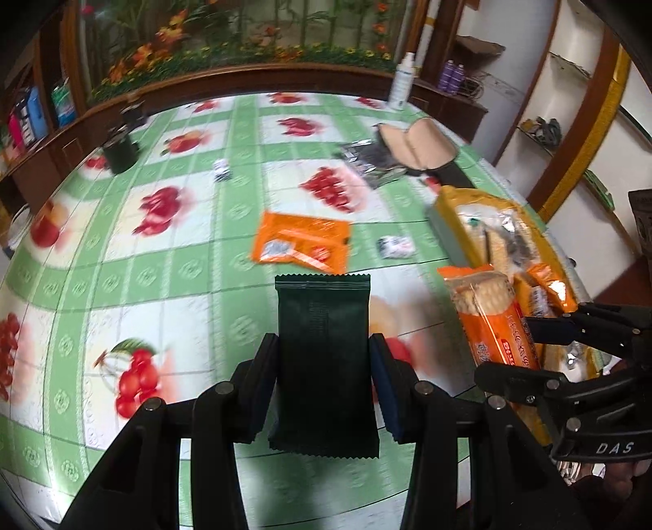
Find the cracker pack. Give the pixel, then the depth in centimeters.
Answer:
[491,314], 11.7 centimeters

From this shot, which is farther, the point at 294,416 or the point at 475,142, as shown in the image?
the point at 475,142

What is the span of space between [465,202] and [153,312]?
370 millimetres

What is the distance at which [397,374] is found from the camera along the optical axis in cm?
8.5

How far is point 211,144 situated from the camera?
33.9cm

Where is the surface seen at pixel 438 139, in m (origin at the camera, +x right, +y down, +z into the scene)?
(0.191, -0.225, 0.344)

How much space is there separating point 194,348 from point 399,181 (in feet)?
1.07

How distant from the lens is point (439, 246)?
0.878 feet

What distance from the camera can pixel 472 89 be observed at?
1.07m

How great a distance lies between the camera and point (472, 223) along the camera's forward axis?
11.15 inches

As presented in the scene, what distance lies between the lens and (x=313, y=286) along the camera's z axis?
0.439ft

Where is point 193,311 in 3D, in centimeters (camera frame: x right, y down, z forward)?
(-11.0, 3.2, 18.9)

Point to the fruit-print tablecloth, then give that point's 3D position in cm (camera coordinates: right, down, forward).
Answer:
(183, 261), at (-13.6, -1.2, 21.5)

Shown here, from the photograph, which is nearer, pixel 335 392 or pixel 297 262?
pixel 335 392

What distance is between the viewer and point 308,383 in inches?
4.27

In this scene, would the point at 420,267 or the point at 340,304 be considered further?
the point at 420,267

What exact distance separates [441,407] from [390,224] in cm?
23.4

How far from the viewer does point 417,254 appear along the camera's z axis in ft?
0.84

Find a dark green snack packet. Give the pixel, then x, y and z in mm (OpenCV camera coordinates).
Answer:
(323,347), at (0, 35, 118)

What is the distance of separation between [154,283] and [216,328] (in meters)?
0.08
